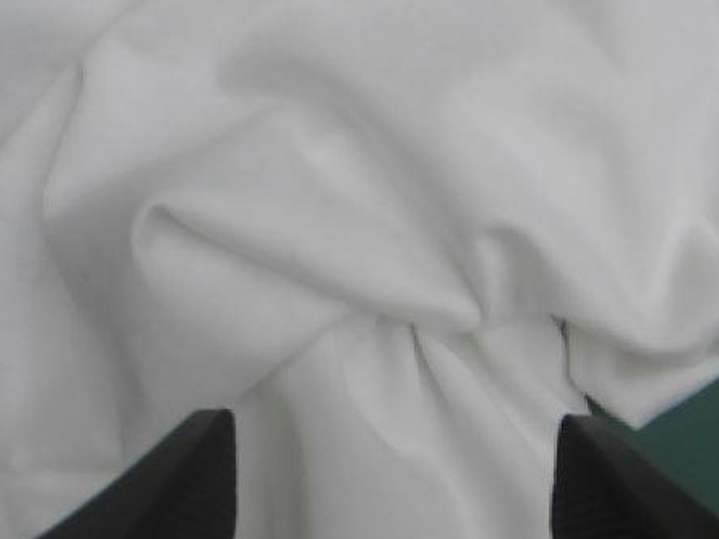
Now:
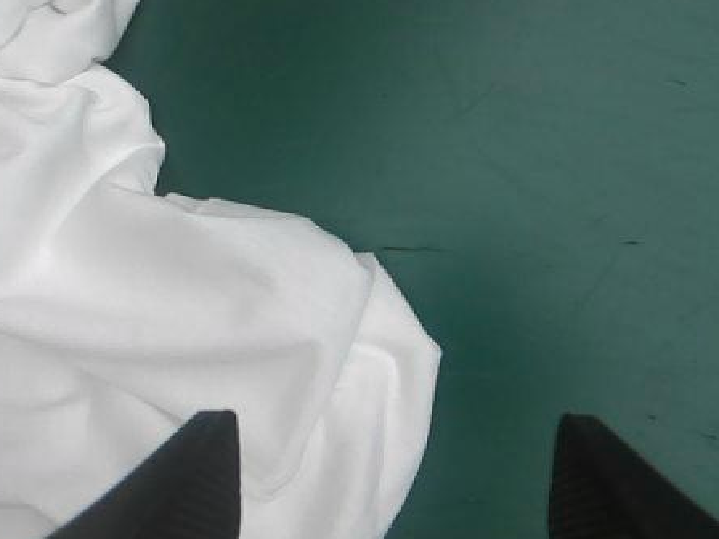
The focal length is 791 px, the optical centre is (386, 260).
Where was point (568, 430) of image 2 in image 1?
on the gripper
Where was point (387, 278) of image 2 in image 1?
hidden
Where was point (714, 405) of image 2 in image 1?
out of view
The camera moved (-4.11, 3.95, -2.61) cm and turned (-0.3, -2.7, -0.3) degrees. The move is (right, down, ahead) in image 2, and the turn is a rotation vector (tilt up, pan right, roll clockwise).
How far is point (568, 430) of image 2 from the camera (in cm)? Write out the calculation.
Same point in image 1: it moves with the camera, so can't triangulate
Estimated depth ≈ 11.2 cm
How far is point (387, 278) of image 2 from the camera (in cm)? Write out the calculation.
Same point in image 1: hidden, so can't triangulate
Estimated depth ≈ 26.7 cm
